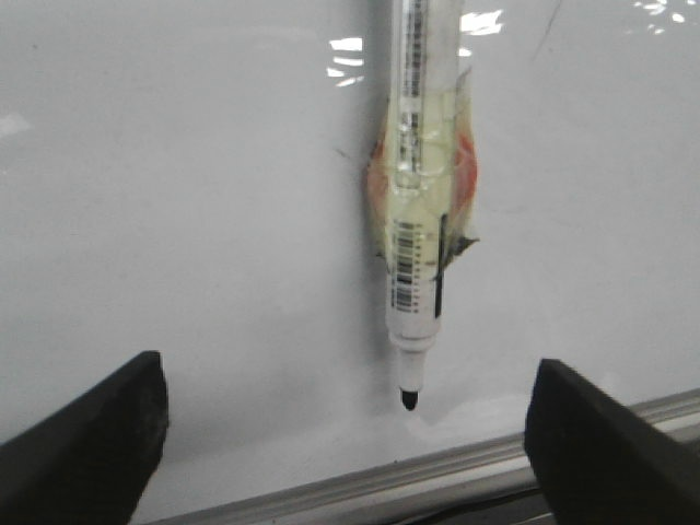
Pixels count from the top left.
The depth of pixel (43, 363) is 15 cm.
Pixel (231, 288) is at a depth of 15 cm.
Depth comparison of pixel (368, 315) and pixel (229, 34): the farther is pixel (368, 315).
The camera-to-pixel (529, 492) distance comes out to 19 cm.
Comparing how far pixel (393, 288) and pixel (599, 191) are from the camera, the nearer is pixel (393, 288).
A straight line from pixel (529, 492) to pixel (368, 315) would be 9 cm long.
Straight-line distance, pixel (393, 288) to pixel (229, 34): 8 cm.
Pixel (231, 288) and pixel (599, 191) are 11 cm apart.
